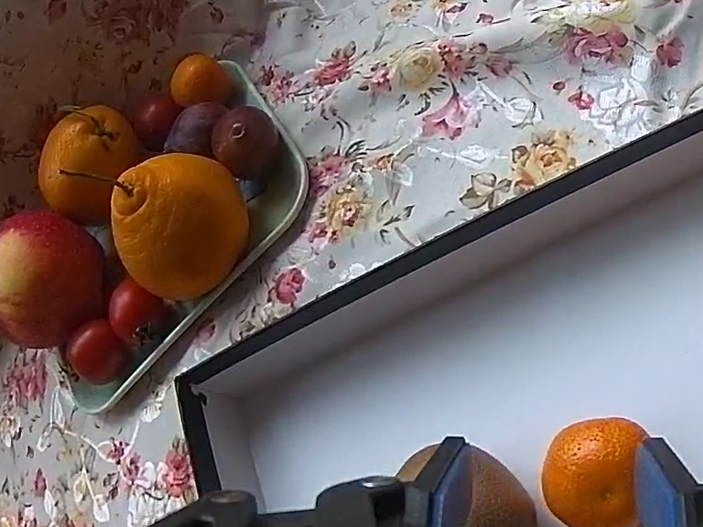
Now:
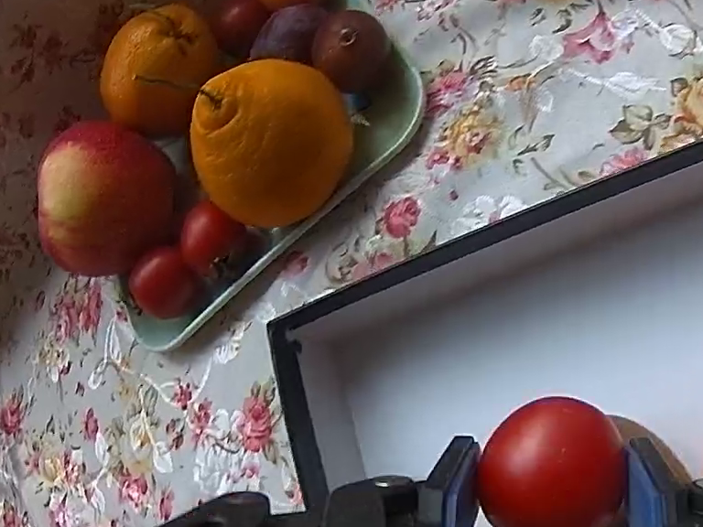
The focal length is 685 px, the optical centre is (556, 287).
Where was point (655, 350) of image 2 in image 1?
[501, 386]
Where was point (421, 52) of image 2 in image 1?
[307, 140]
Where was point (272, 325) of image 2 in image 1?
[179, 379]
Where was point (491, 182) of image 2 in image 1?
[362, 251]
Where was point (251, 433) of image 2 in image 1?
[173, 481]
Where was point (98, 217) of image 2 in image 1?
[38, 294]
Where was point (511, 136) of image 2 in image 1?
[378, 210]
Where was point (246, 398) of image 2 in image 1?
[168, 451]
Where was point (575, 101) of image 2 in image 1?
[431, 174]
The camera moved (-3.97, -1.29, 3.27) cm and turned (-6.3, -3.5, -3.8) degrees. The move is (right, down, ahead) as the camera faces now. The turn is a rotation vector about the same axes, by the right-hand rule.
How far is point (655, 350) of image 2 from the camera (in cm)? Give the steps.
In image 1: (501, 386)
Lens distortion: small
With the camera's turn undone = (501, 386) rotated by (6.3, 3.5, 3.8) degrees = (539, 307)
Parallax in x = 539 − 655 = -116 px
Pixels from centre = 539 − 556 = -17 px
Depth = (focal length × move right − pixels from centre × move ahead) / parallax = (685 × (-3.97) − (-17) × 3.27) / (-116) = (-2719.45 − (-55.59)) / (-116) = -2663.86 / (-116) = 23.0 cm
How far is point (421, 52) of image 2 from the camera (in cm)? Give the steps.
In image 1: (307, 140)
Lens distortion: too large to triangulate
Depth by eye ≈ 28.6 cm
